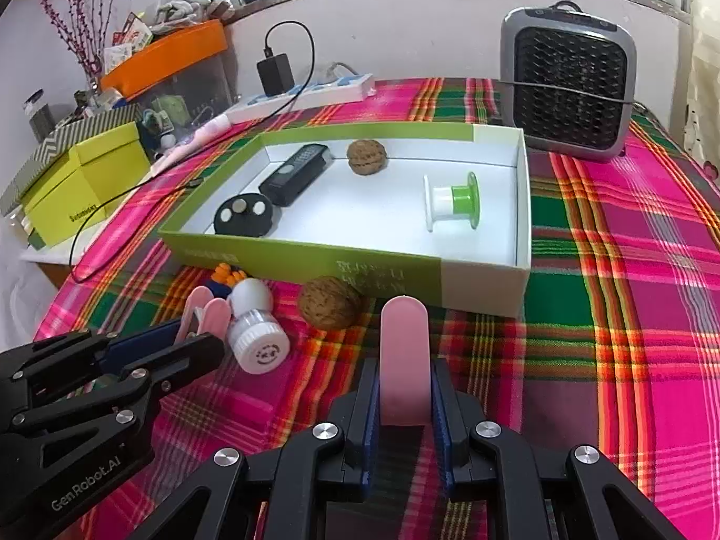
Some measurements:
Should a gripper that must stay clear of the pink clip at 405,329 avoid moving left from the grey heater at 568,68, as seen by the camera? Yes
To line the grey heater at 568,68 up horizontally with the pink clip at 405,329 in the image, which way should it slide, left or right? Left
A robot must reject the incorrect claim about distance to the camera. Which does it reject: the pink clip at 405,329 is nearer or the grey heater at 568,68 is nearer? The grey heater is nearer
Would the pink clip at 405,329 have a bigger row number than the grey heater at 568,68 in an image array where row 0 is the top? Yes
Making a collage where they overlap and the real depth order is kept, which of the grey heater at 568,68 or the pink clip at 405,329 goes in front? The pink clip
